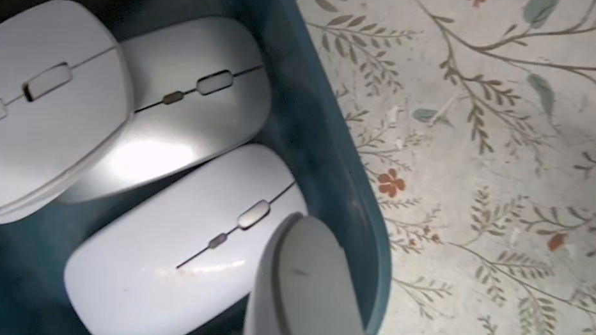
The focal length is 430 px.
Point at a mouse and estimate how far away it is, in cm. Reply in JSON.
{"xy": [167, 266], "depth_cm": 17.9}
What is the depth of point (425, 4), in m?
0.221
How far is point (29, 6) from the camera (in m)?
0.170
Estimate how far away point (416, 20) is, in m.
0.221
